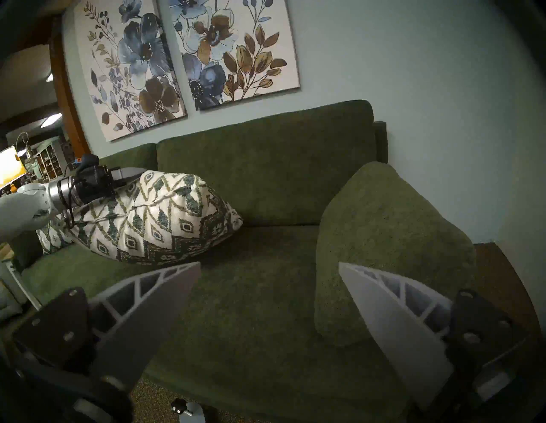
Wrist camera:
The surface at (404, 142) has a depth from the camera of 101.1 centimeters.
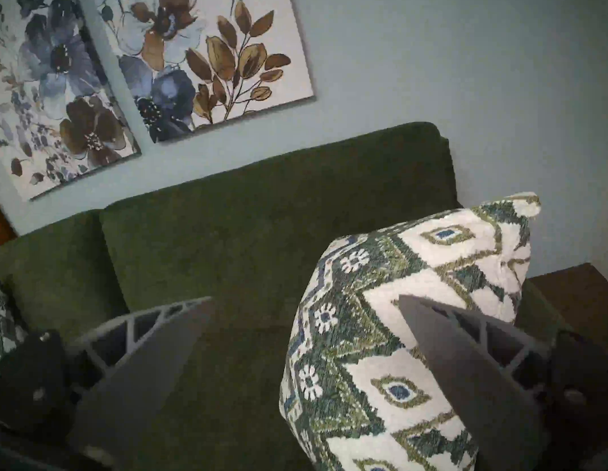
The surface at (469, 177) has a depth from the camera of 100.2 centimeters.
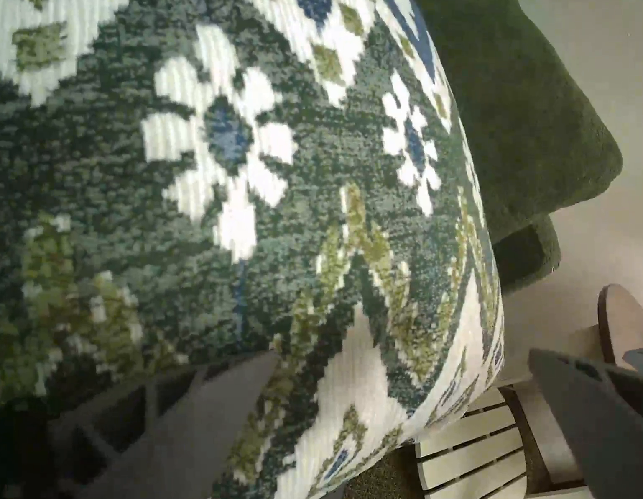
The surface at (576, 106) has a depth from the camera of 42.0 centimeters.
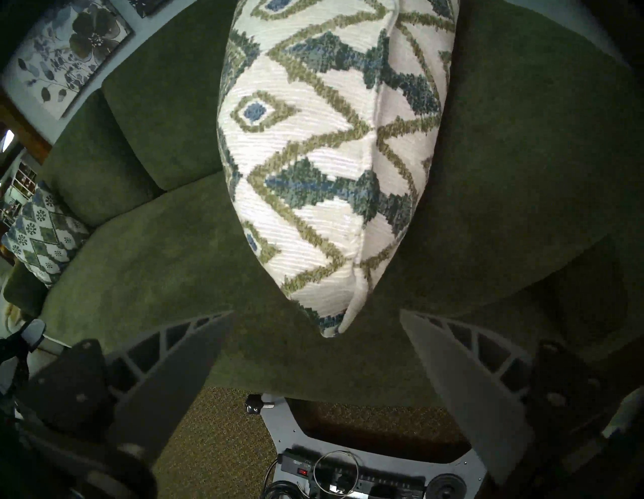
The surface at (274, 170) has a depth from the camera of 14.6 centimeters.
